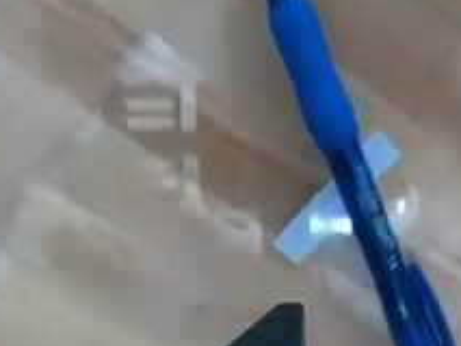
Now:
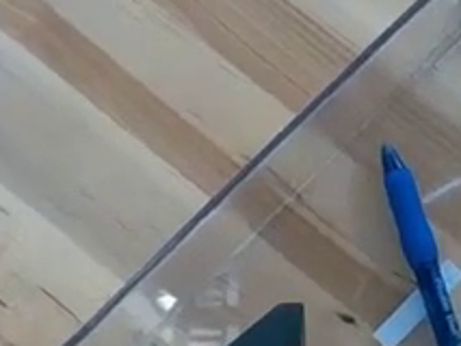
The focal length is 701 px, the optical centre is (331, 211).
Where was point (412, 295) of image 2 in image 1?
[325, 189]
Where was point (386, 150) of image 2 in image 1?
out of view
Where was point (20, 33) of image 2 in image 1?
out of view
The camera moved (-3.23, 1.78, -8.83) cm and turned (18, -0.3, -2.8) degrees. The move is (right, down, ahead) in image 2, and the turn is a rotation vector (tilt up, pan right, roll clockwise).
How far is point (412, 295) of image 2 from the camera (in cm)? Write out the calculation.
Same point in image 1: (325, 189)
Lens distortion: small
With the camera's turn undone = (325, 189) rotated by (-18, 0.3, 2.8) degrees = (324, 414)
Disparity in y = 414 - 295 = 119 px
Pixels from centre = 414 - 211 = 203 px
Depth = (focal length * move down - pixels from centre * move ahead) / disparity = (701 * 1.78 - 203 * (-8.83)) / 119 = (1247.78 - (-1792.49)) / 119 = 3040.27 / 119 = 25.5 cm
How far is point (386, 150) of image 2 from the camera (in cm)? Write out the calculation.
Same point in image 1: out of view, so can't triangulate
Depth by eye: about 25.8 cm
